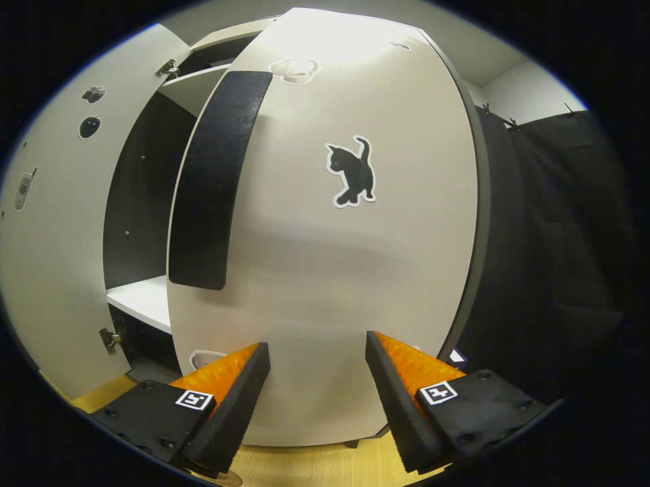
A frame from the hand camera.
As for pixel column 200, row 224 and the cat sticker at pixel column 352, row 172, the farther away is the cat sticker at pixel column 352, row 172.
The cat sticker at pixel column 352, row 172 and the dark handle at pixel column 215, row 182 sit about 0.088 metres from each other.
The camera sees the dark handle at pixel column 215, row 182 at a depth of 0.103 metres.
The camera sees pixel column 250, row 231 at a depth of 0.135 metres.
